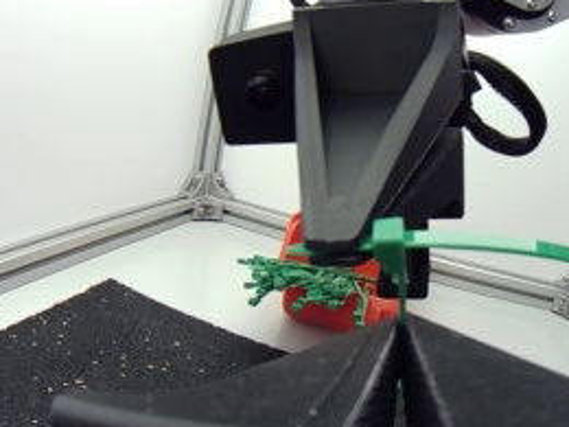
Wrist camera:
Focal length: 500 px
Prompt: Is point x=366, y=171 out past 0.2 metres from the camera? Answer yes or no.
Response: No

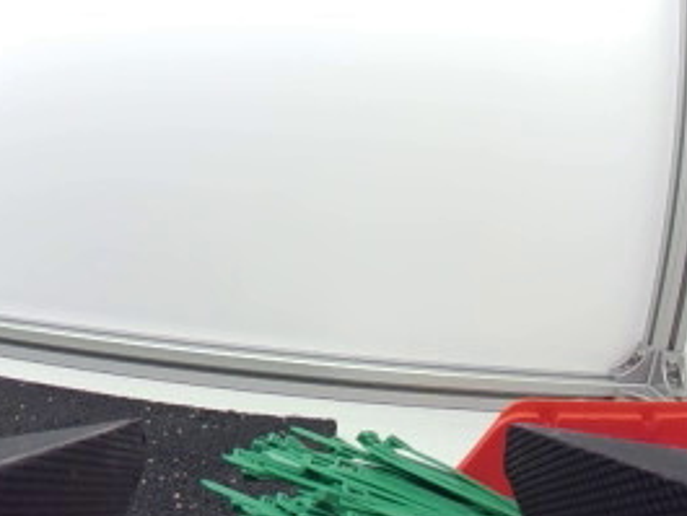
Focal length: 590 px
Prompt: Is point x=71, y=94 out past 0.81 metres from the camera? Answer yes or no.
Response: No

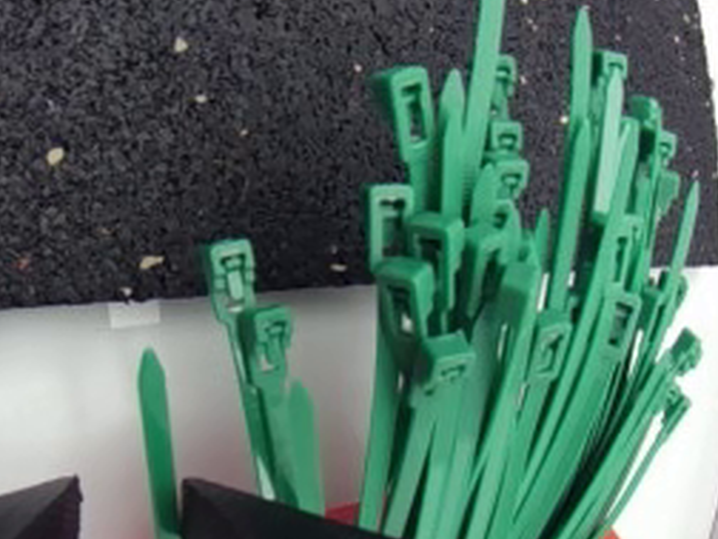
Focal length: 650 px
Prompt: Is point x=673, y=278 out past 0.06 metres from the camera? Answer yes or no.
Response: Yes

